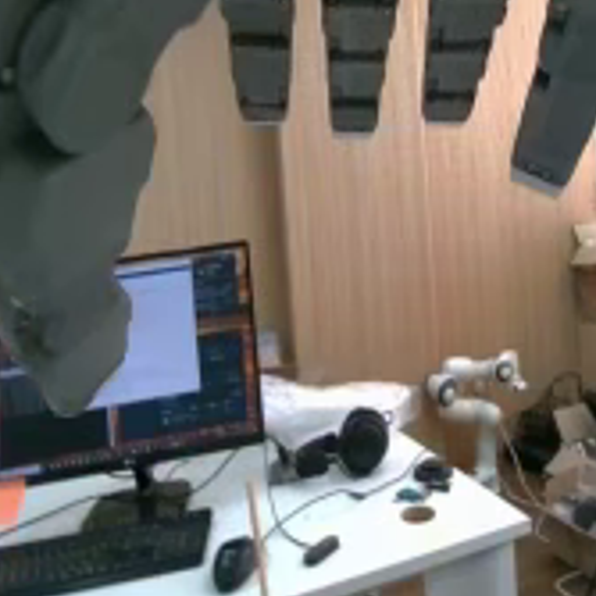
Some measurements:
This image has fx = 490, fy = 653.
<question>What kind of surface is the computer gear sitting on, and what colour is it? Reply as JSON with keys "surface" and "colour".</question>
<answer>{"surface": "desk", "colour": "white"}</answer>
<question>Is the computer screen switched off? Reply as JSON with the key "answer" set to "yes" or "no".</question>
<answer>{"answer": "no"}</answer>
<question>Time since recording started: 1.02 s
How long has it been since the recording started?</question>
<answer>1.02 s</answer>
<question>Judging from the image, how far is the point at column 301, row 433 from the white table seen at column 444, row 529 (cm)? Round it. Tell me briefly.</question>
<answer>About 40 cm.</answer>
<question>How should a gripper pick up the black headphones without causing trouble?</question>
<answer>Grip gently, avoid snagging nearby cables</answer>
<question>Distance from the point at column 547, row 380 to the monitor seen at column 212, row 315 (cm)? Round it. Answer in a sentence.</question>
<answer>The distance is about 261 cm.</answer>
